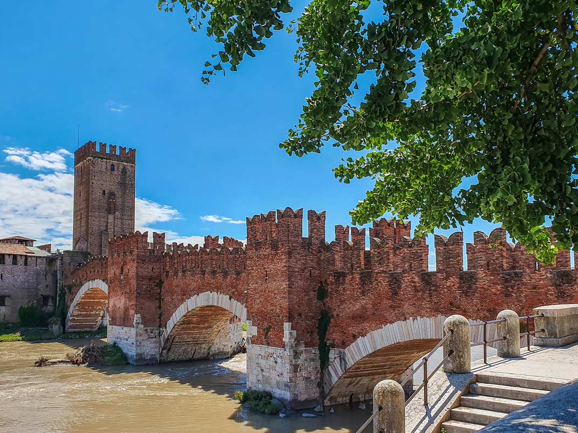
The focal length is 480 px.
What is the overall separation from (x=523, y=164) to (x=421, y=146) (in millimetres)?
2415

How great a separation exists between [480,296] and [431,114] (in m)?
7.08

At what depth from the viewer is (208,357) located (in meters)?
25.1

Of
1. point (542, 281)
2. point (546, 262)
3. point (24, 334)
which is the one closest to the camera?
point (546, 262)

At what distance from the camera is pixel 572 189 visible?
4.74m

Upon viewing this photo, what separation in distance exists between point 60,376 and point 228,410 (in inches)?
394

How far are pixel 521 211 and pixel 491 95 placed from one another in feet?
4.67

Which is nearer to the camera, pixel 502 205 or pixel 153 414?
pixel 502 205

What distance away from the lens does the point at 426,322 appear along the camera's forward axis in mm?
11944

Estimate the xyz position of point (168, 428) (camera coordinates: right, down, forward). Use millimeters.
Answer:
(-3420, 6001, 13590)

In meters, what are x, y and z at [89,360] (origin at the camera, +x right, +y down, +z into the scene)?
(-9.92, 7.18, 23.83)

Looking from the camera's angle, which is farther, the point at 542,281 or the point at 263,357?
the point at 263,357

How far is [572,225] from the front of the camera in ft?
15.7

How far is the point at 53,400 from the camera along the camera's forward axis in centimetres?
1673

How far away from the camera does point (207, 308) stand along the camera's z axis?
21.1 metres

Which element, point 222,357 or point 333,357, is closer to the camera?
point 333,357

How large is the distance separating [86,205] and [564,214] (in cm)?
4836

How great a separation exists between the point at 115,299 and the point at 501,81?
2454cm

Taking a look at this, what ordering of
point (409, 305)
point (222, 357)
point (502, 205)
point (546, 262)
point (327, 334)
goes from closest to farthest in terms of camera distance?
1. point (502, 205)
2. point (546, 262)
3. point (409, 305)
4. point (327, 334)
5. point (222, 357)

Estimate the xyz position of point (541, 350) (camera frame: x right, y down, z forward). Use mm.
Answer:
(4536, 2411, 8753)

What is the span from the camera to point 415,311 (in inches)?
479

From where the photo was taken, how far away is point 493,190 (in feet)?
16.1

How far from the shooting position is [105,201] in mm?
48152
